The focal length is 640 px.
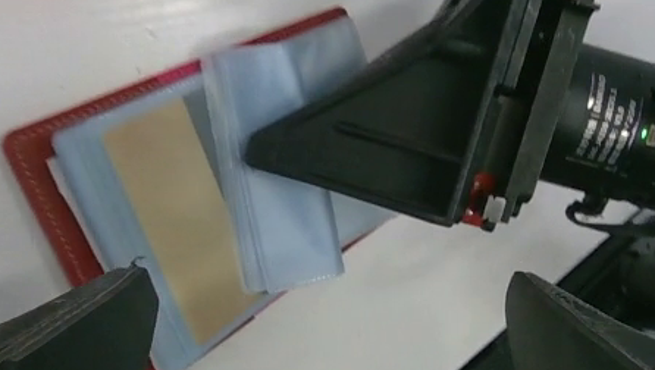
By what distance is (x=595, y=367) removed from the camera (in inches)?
3.60

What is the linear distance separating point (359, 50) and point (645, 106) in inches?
4.96

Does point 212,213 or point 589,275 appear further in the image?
point 589,275

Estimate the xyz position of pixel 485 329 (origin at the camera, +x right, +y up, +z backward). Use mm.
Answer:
(99, -90, -392)

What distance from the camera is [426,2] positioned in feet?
1.122

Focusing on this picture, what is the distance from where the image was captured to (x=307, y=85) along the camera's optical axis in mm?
271

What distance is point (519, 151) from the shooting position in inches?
8.46

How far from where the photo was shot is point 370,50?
0.314 meters

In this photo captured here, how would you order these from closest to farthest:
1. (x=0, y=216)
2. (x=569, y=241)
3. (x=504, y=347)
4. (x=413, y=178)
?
(x=0, y=216)
(x=413, y=178)
(x=504, y=347)
(x=569, y=241)

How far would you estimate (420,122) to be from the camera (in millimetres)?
221

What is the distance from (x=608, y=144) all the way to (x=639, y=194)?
0.030m

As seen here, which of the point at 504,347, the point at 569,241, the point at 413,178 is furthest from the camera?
the point at 569,241

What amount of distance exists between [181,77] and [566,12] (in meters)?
0.138

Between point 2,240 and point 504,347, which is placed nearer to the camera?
point 2,240

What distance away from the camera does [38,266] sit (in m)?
0.207

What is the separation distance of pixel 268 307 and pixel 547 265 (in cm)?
25.0

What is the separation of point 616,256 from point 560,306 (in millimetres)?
444

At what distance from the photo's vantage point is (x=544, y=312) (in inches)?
4.61

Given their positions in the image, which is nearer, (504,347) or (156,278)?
(156,278)

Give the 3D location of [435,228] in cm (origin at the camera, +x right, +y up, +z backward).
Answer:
(6.0, -2.4, -35.3)

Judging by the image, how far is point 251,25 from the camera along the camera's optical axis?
0.866ft

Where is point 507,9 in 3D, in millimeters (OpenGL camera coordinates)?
(59, 57, -209)

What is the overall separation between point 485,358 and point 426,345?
2.54 inches
